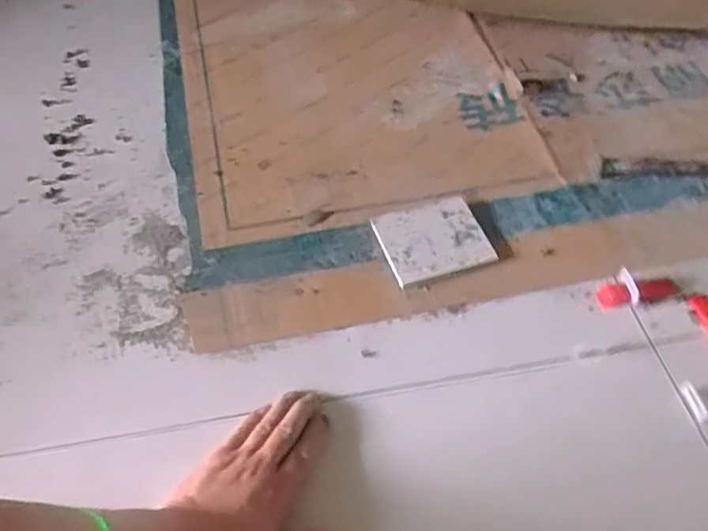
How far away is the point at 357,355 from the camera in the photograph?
2.027ft

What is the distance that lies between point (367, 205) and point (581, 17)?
1.644 feet

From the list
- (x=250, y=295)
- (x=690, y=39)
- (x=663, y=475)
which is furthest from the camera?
(x=690, y=39)

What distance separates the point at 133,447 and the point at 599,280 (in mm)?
496

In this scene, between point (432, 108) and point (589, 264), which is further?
point (432, 108)

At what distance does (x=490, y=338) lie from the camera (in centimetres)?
63.2

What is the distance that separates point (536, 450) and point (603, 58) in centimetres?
63.7

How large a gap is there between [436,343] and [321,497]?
192mm

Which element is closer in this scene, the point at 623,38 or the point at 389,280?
the point at 389,280

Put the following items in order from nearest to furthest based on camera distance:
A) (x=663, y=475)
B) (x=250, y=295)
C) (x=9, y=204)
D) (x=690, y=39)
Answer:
(x=663, y=475)
(x=250, y=295)
(x=9, y=204)
(x=690, y=39)

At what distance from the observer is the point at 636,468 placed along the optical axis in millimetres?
532

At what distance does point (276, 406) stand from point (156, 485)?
0.120 metres

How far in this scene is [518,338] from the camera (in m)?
0.632

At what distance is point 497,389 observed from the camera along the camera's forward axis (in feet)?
1.952

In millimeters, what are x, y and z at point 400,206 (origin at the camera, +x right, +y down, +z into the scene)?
(54, -69, 738)

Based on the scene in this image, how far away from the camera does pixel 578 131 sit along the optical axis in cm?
83.2

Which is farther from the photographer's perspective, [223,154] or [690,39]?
[690,39]

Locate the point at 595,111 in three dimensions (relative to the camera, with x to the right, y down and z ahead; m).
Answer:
(0.327, -0.208, 0.851)

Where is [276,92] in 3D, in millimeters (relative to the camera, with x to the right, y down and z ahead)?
(-106, -237, 862)

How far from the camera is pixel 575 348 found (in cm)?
62.5

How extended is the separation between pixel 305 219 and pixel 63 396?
314mm

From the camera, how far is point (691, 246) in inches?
28.12

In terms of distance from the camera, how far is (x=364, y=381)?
0.599 metres
